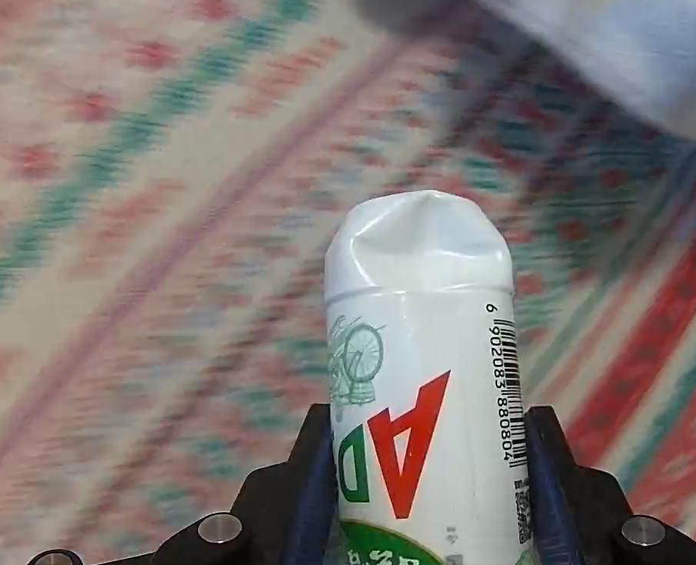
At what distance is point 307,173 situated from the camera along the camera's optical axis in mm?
169

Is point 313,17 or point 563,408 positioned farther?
point 313,17

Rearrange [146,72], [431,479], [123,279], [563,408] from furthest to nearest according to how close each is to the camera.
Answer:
[146,72]
[123,279]
[563,408]
[431,479]

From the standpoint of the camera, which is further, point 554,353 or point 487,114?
point 487,114

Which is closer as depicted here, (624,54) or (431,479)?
(431,479)

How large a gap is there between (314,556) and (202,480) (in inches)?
2.99

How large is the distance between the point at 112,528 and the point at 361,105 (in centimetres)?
14.6

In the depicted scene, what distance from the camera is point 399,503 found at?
3.11 inches

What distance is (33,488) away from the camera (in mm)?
142

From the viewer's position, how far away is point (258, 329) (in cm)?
15.4

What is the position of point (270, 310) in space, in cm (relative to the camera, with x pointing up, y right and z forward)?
(-0.8, -2.1, 15.6)

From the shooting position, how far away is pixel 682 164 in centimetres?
15.9

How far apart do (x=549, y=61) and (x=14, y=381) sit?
0.658 ft

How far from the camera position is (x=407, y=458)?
0.080 meters

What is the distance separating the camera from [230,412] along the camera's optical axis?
147 mm

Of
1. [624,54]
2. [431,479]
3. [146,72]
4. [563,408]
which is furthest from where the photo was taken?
[146,72]

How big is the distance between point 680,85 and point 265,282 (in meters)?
0.118

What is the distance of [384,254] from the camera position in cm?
9.1

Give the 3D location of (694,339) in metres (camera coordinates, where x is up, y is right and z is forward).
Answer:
(-0.017, 0.099, 0.142)

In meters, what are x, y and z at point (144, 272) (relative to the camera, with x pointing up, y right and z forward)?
(0.003, -0.060, 0.162)

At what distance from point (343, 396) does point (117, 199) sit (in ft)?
0.387

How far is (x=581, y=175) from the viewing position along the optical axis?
0.162 meters
